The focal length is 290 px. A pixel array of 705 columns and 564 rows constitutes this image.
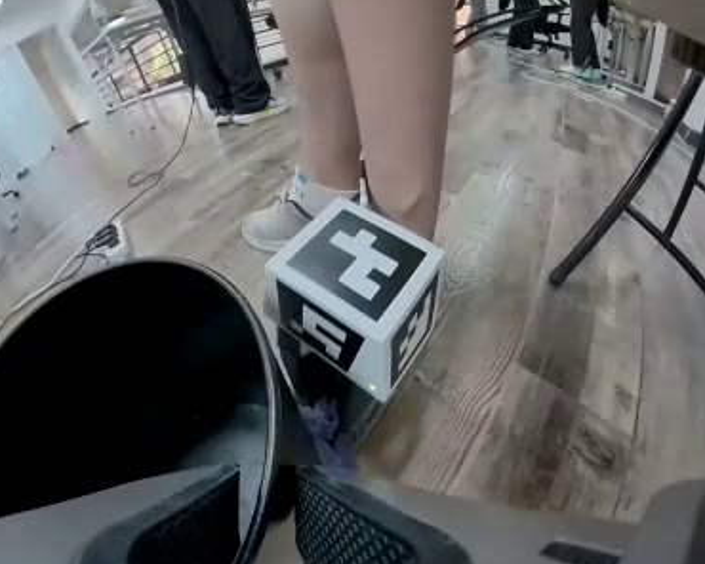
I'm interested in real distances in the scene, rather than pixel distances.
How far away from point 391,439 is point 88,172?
206.9 cm

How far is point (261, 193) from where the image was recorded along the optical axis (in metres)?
0.71

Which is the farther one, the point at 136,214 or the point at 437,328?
the point at 136,214

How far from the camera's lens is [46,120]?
278.2 cm

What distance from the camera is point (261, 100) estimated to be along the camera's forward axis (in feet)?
4.13

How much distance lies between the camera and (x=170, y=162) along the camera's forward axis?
3.300 feet

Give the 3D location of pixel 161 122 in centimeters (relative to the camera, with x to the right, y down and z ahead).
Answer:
(-126.0, -120.1, 164.7)

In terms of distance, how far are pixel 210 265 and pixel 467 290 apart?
47.1 cm

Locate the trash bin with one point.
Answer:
(113, 402)

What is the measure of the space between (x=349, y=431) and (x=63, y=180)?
2423mm

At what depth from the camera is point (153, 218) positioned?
0.70m

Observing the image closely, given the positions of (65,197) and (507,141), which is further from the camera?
(65,197)

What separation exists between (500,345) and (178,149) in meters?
1.40

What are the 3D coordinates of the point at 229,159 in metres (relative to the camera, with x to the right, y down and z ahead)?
(-0.400, -0.441, 0.912)

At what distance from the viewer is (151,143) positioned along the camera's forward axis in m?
1.30

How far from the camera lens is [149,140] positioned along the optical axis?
138.1 centimetres

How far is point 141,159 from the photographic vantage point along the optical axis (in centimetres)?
114.7

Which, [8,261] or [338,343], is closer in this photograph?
[338,343]
